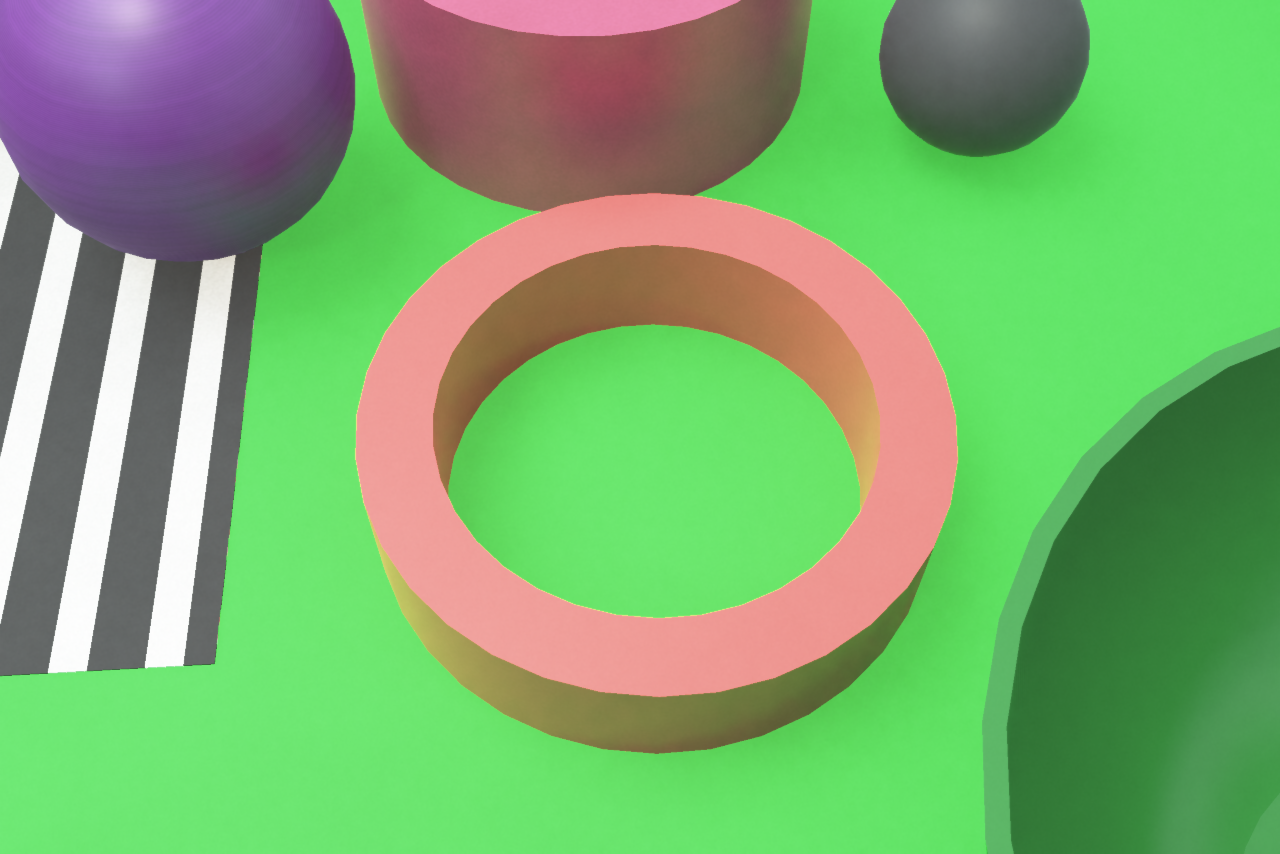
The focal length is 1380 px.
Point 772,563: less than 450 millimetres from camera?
yes

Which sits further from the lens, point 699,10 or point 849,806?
point 699,10

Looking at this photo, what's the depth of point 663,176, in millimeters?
around 287 millimetres

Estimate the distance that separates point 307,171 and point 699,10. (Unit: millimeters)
around 78 millimetres

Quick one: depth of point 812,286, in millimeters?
around 251 millimetres

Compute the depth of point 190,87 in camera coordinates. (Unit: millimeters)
around 235 millimetres

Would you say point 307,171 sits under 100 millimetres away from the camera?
no

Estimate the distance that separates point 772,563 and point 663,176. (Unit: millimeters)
around 88 millimetres

